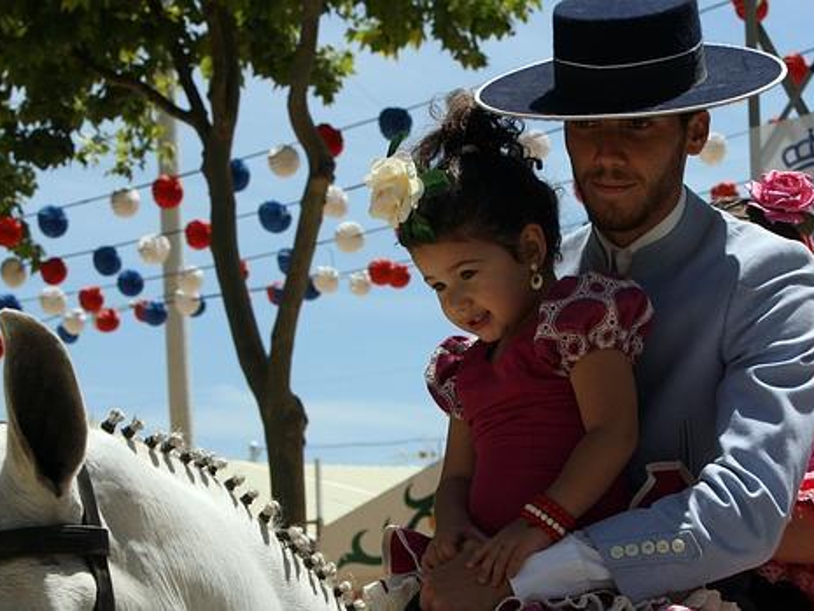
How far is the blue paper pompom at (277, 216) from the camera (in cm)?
1238.3
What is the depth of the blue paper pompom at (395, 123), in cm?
1048.4
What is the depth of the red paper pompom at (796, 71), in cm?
967.2
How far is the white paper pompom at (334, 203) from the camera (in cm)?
1233.6
